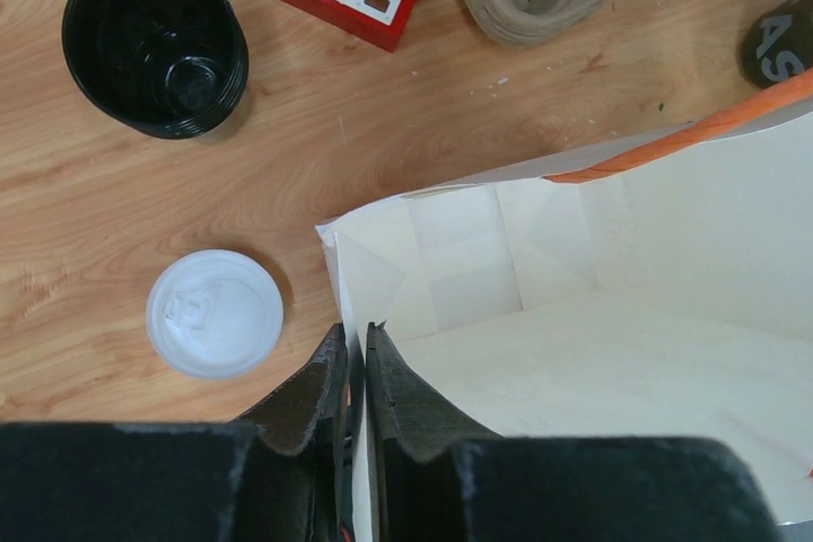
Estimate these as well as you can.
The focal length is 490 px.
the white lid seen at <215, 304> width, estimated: 3.6 inches
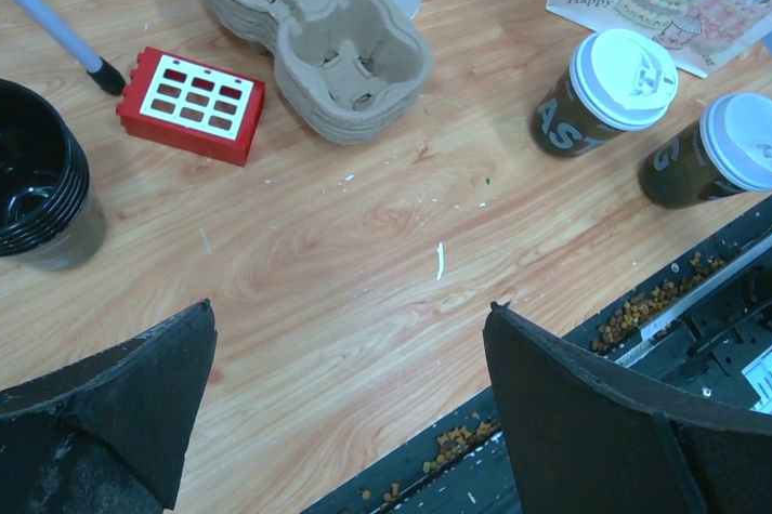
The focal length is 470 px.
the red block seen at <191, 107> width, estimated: 2.7 inches
